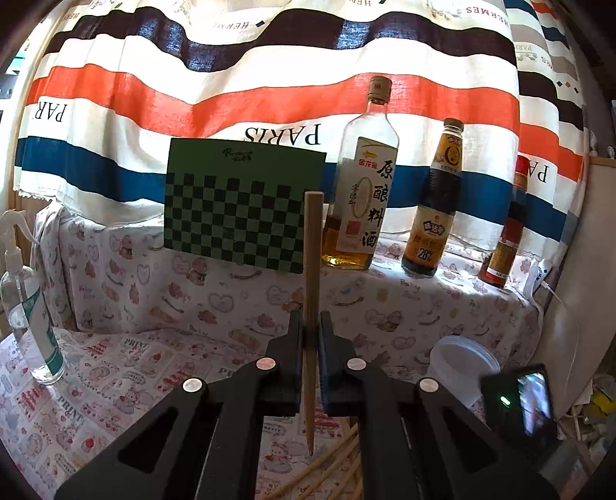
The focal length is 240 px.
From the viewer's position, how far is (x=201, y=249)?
0.251 metres

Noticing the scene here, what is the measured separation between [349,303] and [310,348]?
0.641ft

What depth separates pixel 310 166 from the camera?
21.9 cm

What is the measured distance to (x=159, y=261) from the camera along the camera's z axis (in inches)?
10.76

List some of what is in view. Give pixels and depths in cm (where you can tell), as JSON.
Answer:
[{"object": "white cup", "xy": [460, 364], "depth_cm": 24.3}, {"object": "tabletop", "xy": [115, 369]}]

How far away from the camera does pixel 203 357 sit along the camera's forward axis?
0.928 feet

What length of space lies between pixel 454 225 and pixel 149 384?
0.470 meters

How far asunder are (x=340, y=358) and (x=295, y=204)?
0.584 feet

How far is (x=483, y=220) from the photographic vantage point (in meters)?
0.261

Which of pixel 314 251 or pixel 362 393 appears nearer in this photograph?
pixel 362 393

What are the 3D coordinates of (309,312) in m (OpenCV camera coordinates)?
(0.001, 0.024, 0.100)

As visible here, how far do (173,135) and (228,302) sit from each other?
25.6cm

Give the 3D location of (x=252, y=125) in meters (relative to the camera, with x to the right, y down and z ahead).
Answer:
(-0.083, -0.201, 0.317)

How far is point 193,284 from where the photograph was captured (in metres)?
0.281

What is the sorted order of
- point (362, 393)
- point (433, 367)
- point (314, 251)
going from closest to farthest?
1. point (362, 393)
2. point (314, 251)
3. point (433, 367)

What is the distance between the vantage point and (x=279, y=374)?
7.2cm

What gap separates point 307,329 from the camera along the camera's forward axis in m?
0.102
